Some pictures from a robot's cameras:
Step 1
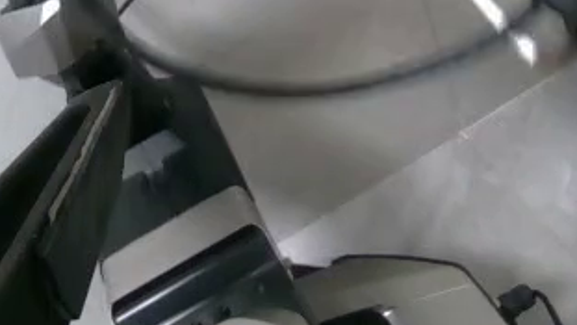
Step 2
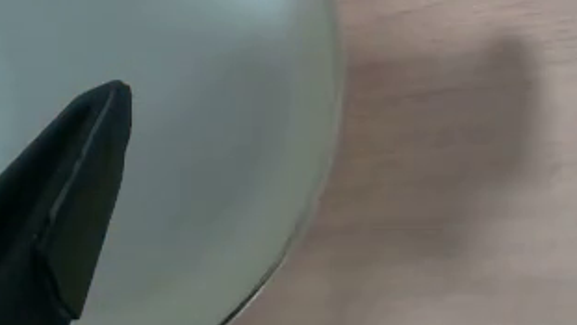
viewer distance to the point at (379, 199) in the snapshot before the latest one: 106.5 cm.
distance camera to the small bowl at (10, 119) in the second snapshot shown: 17.1 cm.
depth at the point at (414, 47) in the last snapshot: 16.4 cm.
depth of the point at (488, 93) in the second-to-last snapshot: 104.6 cm.
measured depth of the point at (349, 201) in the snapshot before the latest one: 109.3 cm.
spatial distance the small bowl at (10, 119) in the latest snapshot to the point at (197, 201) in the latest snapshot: 5.7 cm.
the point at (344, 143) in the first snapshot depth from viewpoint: 100.4 cm.
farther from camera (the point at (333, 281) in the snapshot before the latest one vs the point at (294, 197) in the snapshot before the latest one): The point at (294, 197) in the snapshot before the latest one.
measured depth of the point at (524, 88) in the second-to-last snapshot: 106.5 cm.
